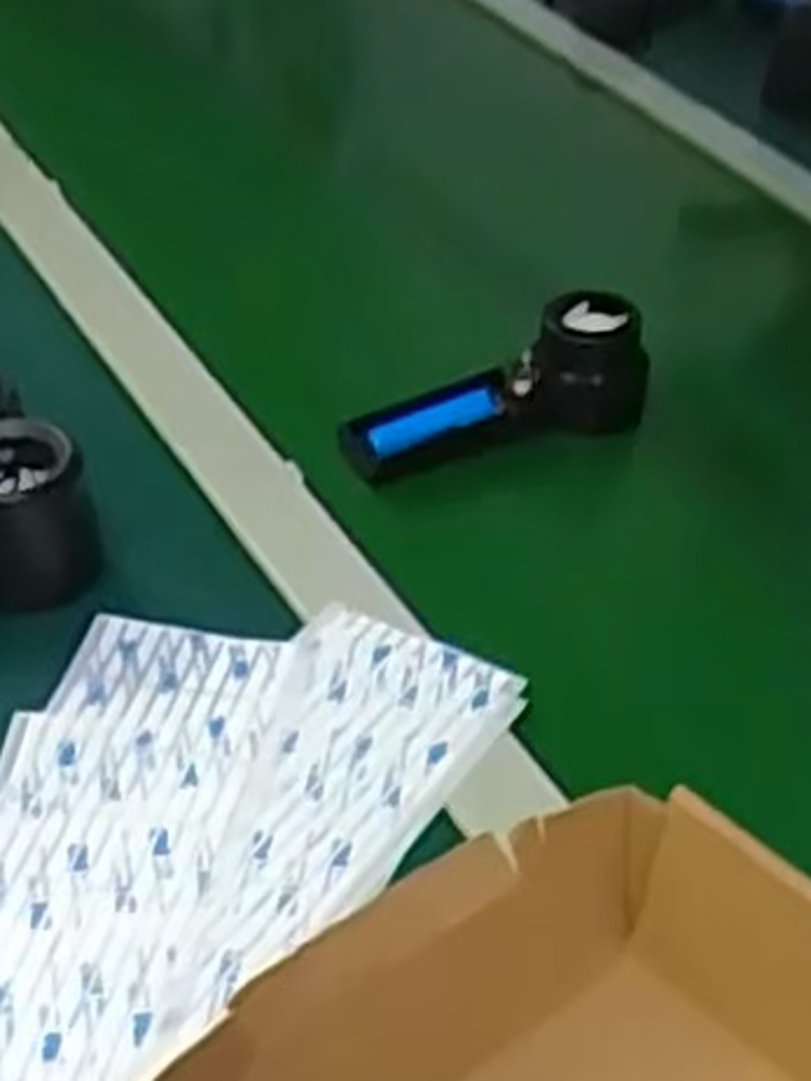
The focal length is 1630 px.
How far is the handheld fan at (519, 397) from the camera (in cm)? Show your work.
Endpoints: (340, 428), (649, 362)
True span ≈ 15.3 cm
Span in the image = sqrt((649 - 340)^2 + (428 - 362)^2) = 316 px
Distance from the camera = focal length * true span / span in the image = 1630 * 15.3 / 316 = 78.9 cm
